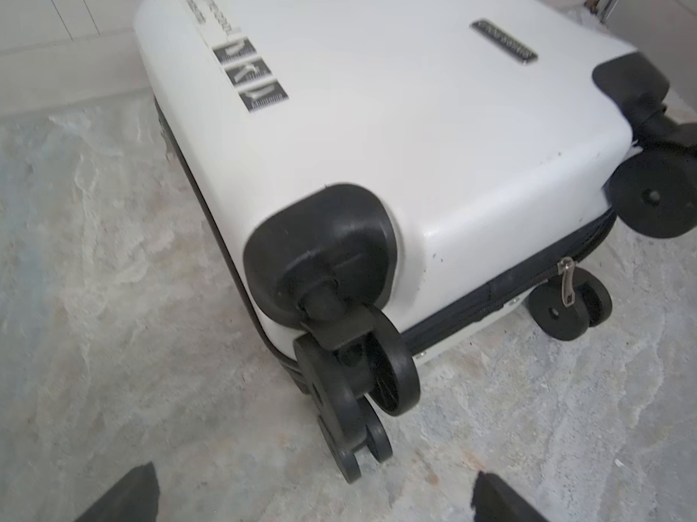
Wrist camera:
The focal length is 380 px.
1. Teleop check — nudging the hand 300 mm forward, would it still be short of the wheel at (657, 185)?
nope
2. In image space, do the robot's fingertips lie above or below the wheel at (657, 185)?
below
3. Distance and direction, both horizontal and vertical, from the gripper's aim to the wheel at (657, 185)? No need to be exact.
right 223 mm, up 23 mm
